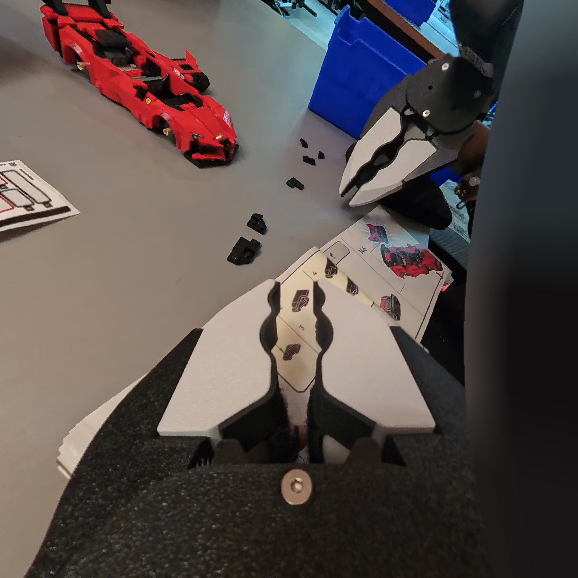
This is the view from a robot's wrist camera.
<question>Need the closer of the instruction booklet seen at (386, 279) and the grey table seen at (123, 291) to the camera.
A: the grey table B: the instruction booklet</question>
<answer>A</answer>
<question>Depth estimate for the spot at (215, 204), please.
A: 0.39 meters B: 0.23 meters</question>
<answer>B</answer>
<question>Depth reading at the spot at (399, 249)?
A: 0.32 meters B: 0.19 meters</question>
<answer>A</answer>
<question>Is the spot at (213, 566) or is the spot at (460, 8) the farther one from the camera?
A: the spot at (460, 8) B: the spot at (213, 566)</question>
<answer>A</answer>
